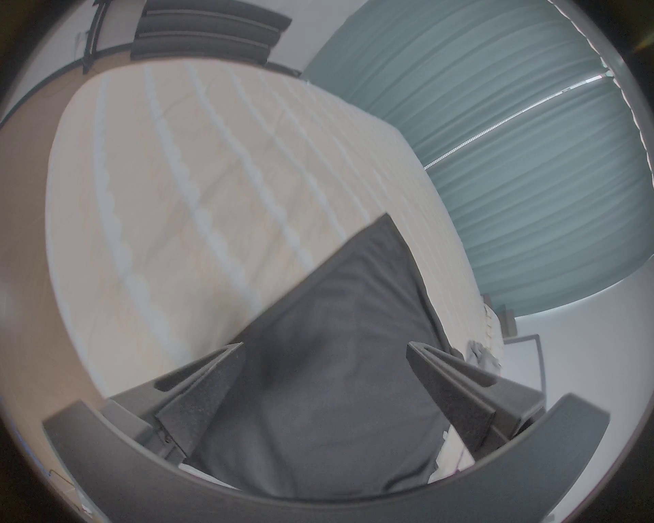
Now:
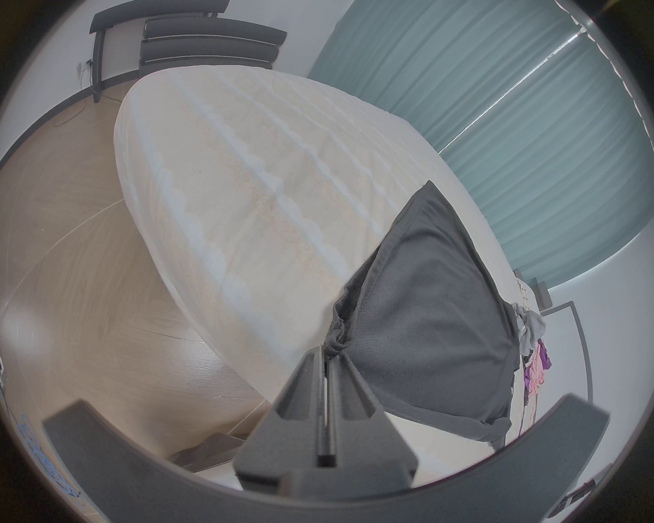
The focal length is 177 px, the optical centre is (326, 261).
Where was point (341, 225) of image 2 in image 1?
[199, 309]
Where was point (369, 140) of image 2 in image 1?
[314, 158]
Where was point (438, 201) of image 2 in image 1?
[391, 239]
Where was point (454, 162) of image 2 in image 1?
[442, 178]
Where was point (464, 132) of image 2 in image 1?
[457, 150]
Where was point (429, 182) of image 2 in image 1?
[386, 215]
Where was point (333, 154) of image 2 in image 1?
[232, 192]
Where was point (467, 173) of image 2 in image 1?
[453, 192]
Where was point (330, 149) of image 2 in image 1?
[230, 185]
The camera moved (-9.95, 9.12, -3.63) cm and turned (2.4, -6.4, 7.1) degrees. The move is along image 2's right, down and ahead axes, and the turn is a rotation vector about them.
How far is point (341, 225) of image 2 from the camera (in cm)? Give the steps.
Match in image 1: (199, 309)
Lens distortion: too large to triangulate
Depth ≈ 17.0 cm
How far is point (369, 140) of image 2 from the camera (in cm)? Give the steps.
Match in image 1: (314, 158)
Lens distortion: too large to triangulate
Depth ≈ 32.0 cm
